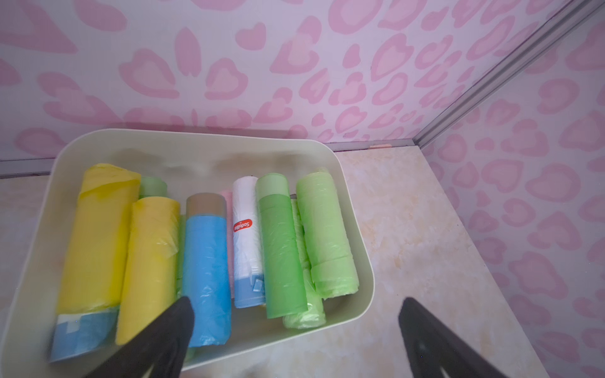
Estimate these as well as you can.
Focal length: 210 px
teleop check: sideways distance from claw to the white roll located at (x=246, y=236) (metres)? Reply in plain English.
With respect to the gripper tips, the lateral displacement of the white roll located at (x=246, y=236) is 0.058 metres left.
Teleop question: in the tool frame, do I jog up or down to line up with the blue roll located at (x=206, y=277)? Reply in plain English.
To aim directly at the blue roll located at (x=206, y=277), the end effector must shift, in its own frame, down.
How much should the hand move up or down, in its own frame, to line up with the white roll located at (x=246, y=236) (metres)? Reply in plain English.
For the arm to point straight at the white roll located at (x=246, y=236), its up/down shift in the gripper's own frame is 0.072 metres down.
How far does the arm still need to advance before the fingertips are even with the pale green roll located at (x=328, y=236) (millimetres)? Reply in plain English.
The axial distance from the jaws to the pale green roll located at (x=328, y=236) is 125 millimetres.
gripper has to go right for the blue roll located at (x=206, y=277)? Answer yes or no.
No
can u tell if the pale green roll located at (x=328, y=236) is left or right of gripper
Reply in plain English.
Compared with the jaws, the pale green roll located at (x=328, y=236) is off to the right.
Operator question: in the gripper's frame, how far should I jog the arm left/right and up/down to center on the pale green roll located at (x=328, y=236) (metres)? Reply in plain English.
The in-plane displacement from the gripper axis to the pale green roll located at (x=328, y=236) amounts to 0.036 metres right and 0.063 metres down.
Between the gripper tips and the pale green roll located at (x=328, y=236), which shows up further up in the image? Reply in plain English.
In the image, the pale green roll located at (x=328, y=236) appears further up.
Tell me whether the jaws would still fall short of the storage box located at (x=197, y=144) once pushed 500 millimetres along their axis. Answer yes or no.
No
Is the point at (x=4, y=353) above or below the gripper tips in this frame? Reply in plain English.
The point at (x=4, y=353) appears below the gripper tips in the frame.
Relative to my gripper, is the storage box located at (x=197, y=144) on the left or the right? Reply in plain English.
With respect to the fingers, the storage box located at (x=197, y=144) is located on the left.
